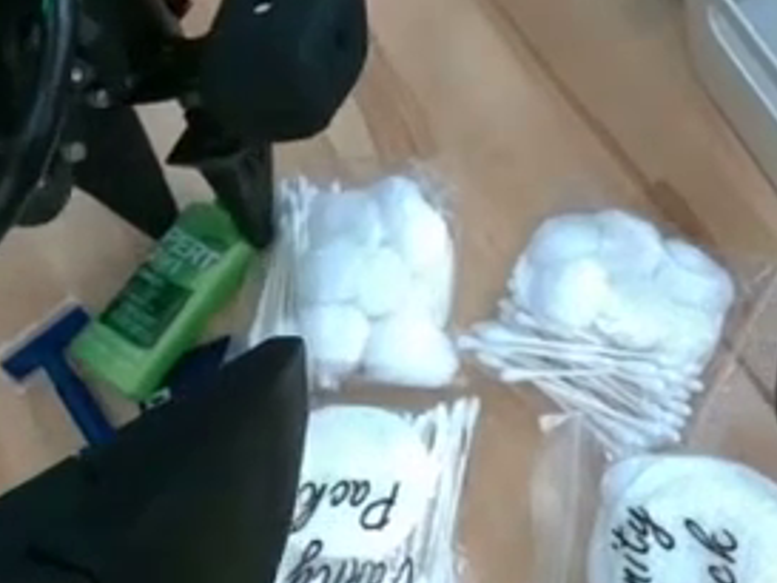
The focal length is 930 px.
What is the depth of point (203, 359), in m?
0.375
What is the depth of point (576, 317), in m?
0.342
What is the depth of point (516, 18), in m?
0.430
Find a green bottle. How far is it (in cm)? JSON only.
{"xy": [180, 288], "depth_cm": 36.6}
